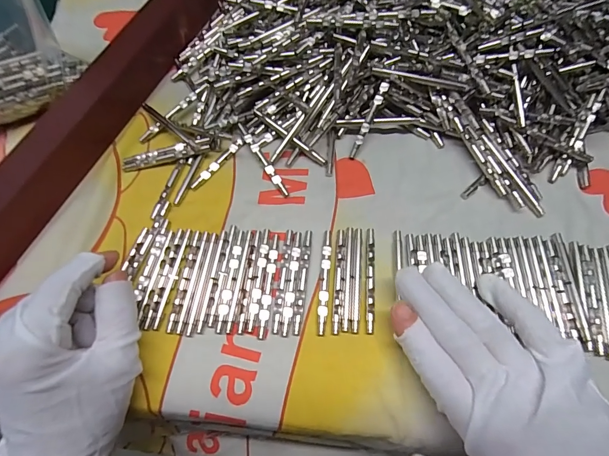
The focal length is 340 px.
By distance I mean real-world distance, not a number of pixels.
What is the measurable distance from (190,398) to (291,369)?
0.062m

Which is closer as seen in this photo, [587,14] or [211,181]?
[211,181]

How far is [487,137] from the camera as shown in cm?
26.5

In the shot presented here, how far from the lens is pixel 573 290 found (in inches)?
9.02

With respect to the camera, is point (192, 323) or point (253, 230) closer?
point (192, 323)

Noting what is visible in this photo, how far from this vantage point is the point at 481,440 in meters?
0.169

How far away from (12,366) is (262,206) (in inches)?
6.39

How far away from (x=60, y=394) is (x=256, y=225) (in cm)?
14.3

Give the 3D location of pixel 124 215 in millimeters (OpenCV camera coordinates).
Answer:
(-130, -9, 237)

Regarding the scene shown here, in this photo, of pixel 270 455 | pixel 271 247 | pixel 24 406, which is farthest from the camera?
pixel 270 455

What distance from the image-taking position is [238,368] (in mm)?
206

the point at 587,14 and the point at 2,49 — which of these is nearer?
the point at 2,49

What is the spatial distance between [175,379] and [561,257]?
256mm

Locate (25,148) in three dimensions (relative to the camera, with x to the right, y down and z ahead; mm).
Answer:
(-186, -53, 213)

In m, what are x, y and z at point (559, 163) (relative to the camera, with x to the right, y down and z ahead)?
(0.181, -0.046, 0.265)

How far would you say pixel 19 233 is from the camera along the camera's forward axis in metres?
0.213

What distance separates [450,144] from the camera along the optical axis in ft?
0.893

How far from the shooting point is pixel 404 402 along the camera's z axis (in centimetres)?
20.2

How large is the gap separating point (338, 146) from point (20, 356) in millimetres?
232

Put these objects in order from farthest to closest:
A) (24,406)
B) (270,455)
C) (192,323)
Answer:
(270,455) > (192,323) > (24,406)

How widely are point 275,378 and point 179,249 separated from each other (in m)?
0.103

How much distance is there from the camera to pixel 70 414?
15.5 cm

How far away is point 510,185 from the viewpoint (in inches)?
9.88
